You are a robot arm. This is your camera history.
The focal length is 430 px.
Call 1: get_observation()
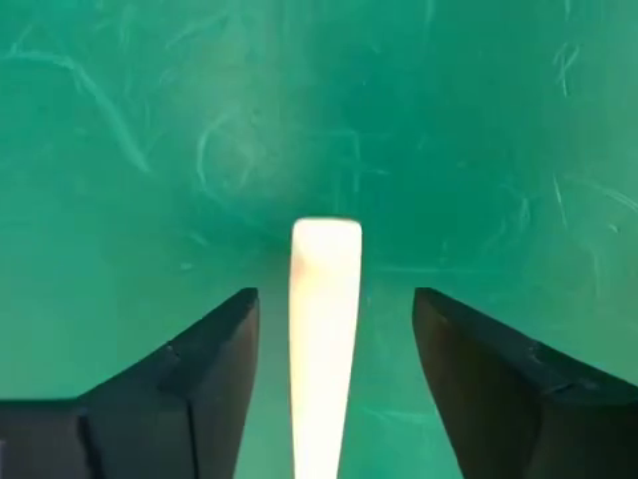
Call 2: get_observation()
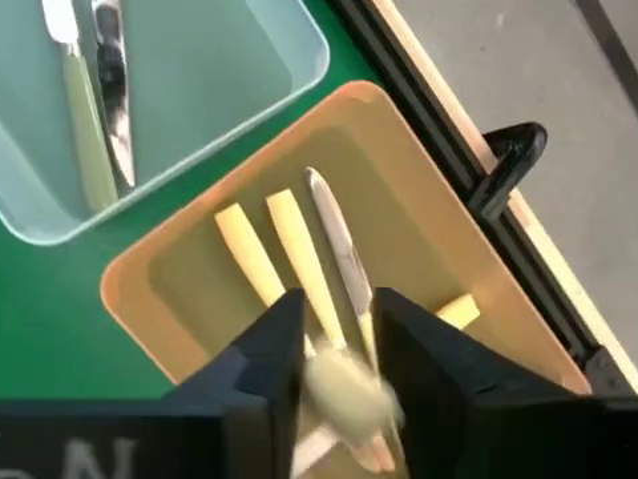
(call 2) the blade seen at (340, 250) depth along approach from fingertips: 18.0 cm
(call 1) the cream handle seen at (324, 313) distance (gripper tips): 1.7 cm
